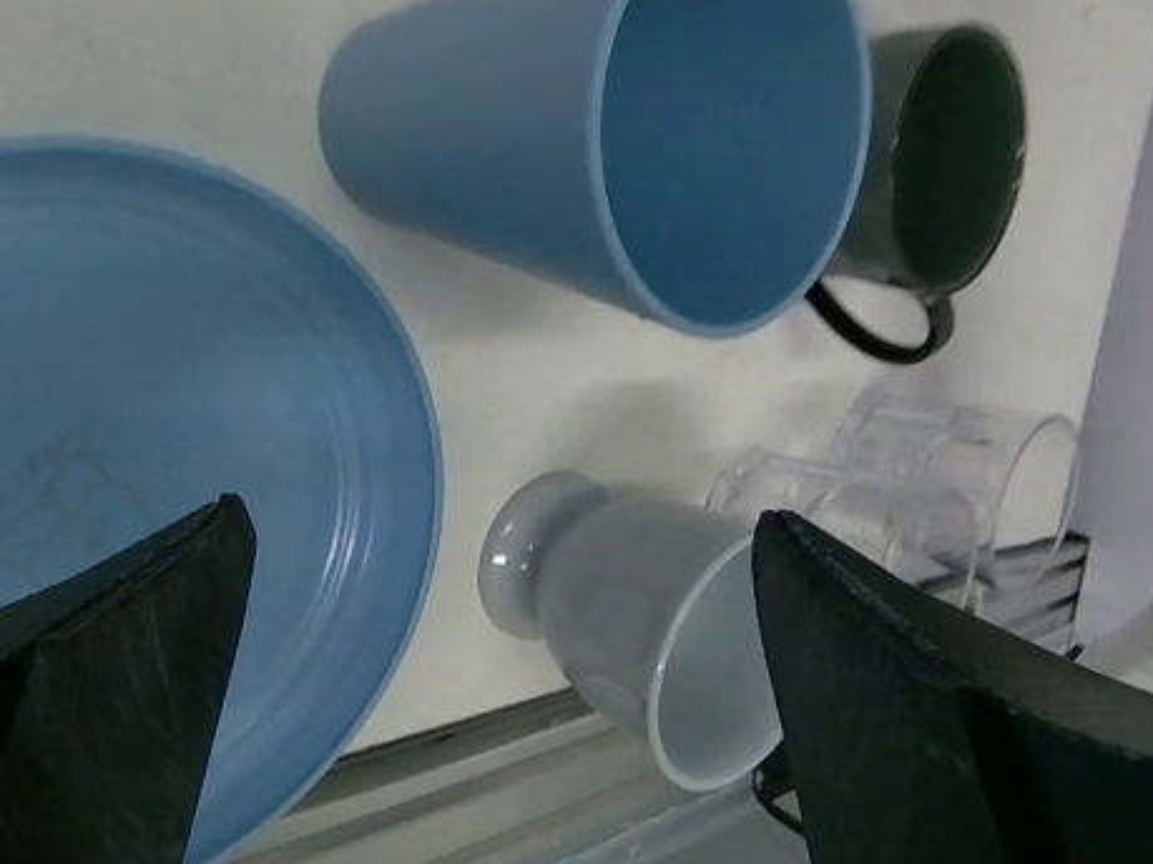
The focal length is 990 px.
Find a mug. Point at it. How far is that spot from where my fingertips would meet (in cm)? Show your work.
Where the fingertips would meet: pixel (499, 526), depth: about 14.9 cm
Mug: pixel (940, 182), depth: about 37.2 cm
Ahead = object depth - fingertip depth = 37.2 - 14.9 = 22.3 cm
Right of the fingertips: about 15.9 cm
Down from the fingertips: about -10.4 cm
Distance = sqrt(ahead^2 + right^2 + down^2) = sqrt(22.3^2 + 15.9^2 + (-10.4)^2) = 29.3 cm
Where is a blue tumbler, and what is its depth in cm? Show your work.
Location: (629, 114)
Edges: (414, 228), (869, 60)
Size in the image = sqrt((869 - 414)^2 + (228 - 60)^2) = 485 px
True size: about 11.9 cm
Depth = focal length * true size / size in the image = 990 * 11.9 / 485 = 24.3 cm
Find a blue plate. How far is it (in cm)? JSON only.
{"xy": [21, 352], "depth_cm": 23.4}
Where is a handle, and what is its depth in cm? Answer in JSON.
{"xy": [940, 315], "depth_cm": 36.5}
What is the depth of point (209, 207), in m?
0.246
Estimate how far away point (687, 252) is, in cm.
24.2
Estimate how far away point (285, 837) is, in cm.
32.2
